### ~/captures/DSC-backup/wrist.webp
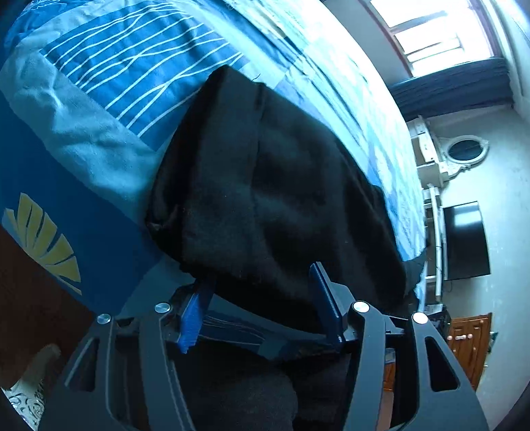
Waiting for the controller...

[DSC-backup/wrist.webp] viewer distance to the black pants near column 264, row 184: 5.3 inches
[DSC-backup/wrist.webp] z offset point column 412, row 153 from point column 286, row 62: 35.2 inches
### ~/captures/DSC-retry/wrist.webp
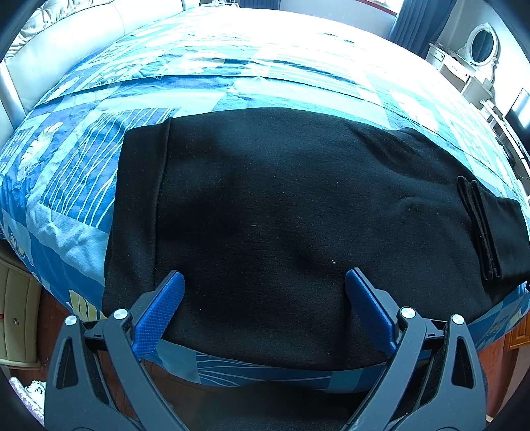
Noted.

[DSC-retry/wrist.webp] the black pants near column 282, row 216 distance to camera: 4.4 inches
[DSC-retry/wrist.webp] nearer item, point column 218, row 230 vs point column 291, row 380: point column 218, row 230
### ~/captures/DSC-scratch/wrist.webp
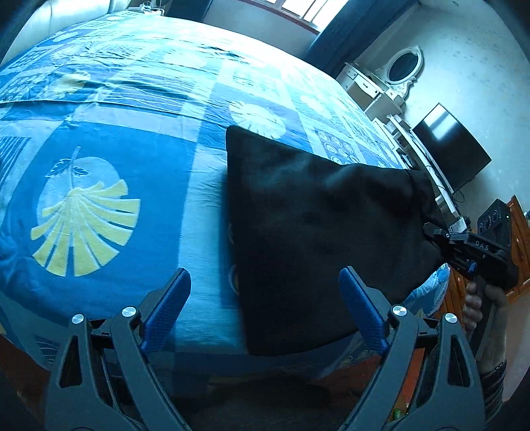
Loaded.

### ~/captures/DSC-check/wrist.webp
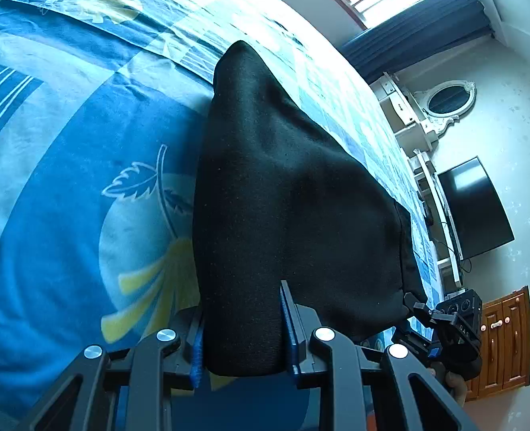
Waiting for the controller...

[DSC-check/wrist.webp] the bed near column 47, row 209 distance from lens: 3.4 inches
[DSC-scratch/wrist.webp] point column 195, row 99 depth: 11.9 inches
